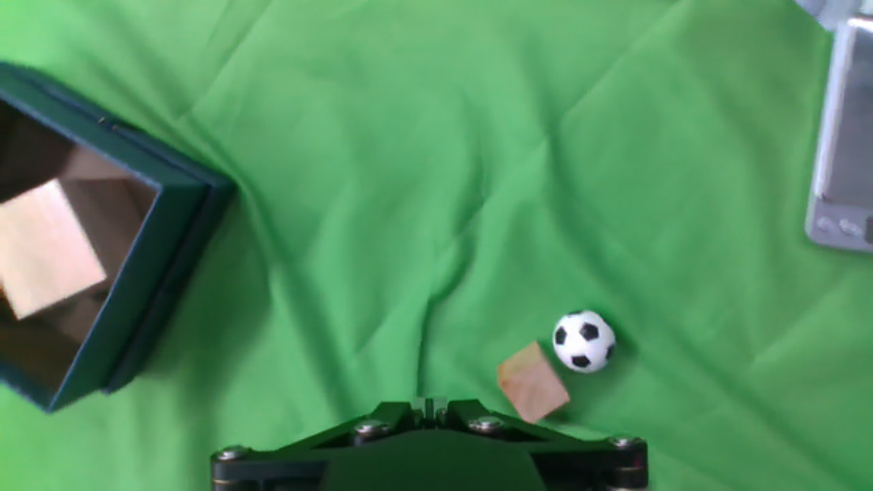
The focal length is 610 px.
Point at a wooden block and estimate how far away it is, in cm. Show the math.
Pixel: (532, 386)
Edges: (513, 356), (549, 413)
Apparent size = √((549 - 513)² + (413 - 356)²) = 67 px
Physical size ≈ 3.8 cm
Distance from the camera = focal length × physical size / apparent size = 610 × 3.8 / 67 = 34.6 cm
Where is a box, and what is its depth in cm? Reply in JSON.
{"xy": [113, 205], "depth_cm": 36.8}
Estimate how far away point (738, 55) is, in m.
0.350
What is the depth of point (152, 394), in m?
0.409
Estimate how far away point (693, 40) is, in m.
0.352
